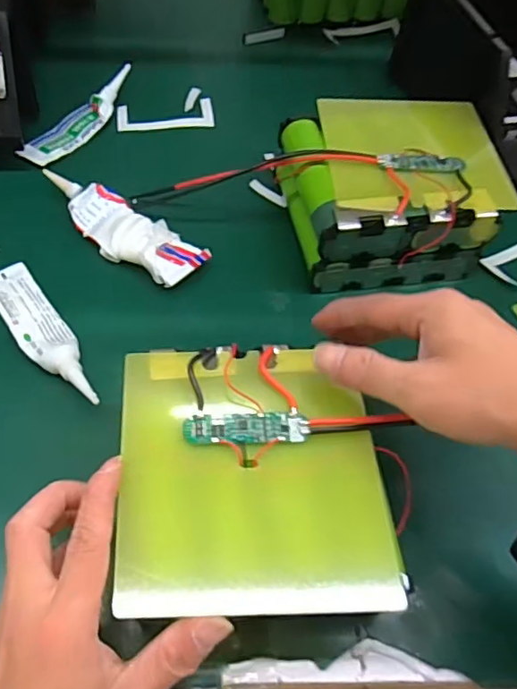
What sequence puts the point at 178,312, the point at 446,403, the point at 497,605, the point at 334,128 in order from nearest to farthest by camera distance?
1. the point at 446,403
2. the point at 497,605
3. the point at 178,312
4. the point at 334,128

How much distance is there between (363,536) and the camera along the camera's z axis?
28.7 cm

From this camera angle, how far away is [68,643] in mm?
240

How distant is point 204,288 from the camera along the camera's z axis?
1.505 ft

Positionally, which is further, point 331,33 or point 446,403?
point 331,33

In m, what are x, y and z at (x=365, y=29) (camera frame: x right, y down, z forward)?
(0.125, -0.377, 0.695)

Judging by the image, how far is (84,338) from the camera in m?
0.42

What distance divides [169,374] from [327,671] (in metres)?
0.18

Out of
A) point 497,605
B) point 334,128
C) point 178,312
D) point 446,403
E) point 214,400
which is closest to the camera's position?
point 446,403

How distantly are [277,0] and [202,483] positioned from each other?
60.8cm

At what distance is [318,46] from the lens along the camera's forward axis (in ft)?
2.22

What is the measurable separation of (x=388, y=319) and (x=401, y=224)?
5.00 inches

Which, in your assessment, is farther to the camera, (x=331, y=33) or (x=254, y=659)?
(x=331, y=33)

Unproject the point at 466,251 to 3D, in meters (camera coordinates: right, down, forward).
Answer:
(0.161, -0.073, 0.469)

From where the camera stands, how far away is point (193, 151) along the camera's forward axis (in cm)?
57.0

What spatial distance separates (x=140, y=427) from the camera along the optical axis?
30.5 centimetres

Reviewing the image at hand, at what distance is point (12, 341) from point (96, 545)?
201mm

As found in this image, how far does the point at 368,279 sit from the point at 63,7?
1.658 ft

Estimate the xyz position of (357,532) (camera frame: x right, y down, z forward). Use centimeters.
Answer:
(4.7, 9.2, 28.8)

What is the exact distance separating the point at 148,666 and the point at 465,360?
20.3 cm

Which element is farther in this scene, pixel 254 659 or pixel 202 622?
pixel 254 659

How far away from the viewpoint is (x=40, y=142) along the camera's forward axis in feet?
1.75

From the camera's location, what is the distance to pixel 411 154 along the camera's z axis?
1.516 feet
